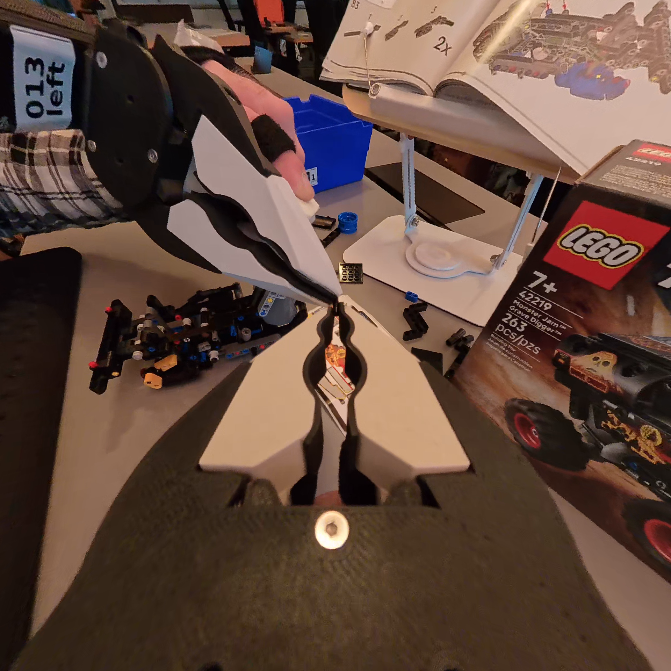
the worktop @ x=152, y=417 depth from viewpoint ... 0.247 m
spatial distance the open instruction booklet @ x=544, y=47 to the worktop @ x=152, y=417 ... 0.408 m
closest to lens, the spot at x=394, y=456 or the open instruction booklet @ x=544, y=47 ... the spot at x=394, y=456
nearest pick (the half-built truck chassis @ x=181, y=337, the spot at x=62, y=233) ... the half-built truck chassis @ x=181, y=337
